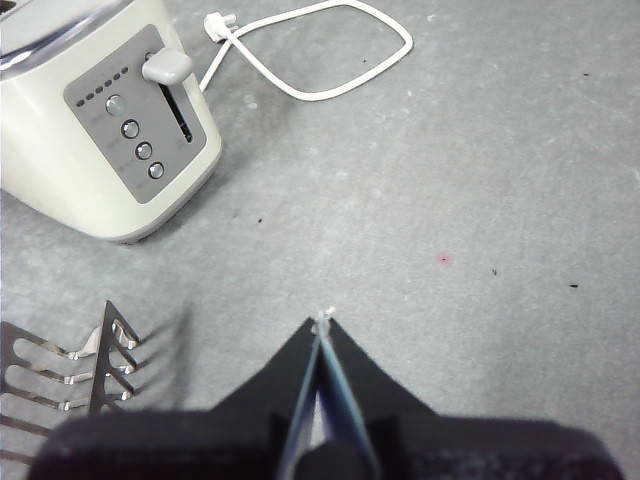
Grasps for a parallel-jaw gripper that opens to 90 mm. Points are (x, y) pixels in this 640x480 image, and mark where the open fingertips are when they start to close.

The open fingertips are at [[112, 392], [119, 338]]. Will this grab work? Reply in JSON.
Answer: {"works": false, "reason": "too_narrow"}

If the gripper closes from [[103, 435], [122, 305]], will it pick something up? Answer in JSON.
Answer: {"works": true}

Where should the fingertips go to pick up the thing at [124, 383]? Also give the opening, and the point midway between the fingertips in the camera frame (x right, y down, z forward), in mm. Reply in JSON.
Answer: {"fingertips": [[109, 430], [124, 308]], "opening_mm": 84, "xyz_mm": [-139, 83, 301]}

